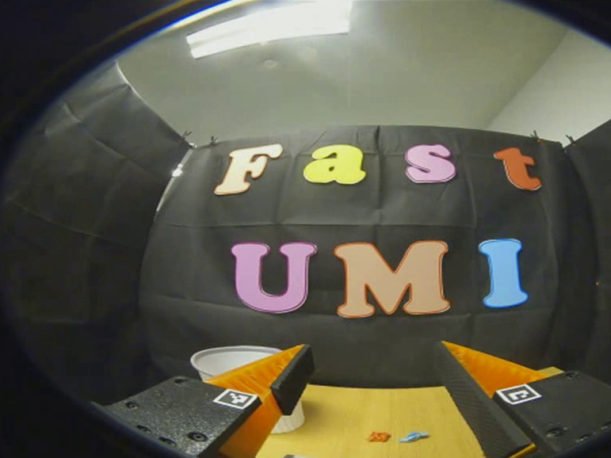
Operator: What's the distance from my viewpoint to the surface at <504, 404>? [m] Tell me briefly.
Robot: About 0.041 meters from the camera.
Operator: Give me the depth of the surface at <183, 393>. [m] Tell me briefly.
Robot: 0.068 meters or so.
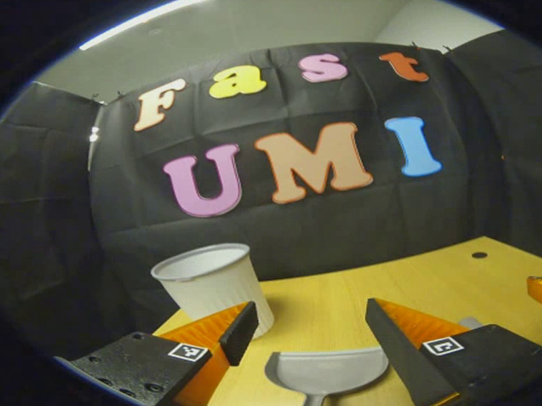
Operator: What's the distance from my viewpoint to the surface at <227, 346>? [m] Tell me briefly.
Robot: About 0.092 meters from the camera.
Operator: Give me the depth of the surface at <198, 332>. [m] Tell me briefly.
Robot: 0.098 meters or so.
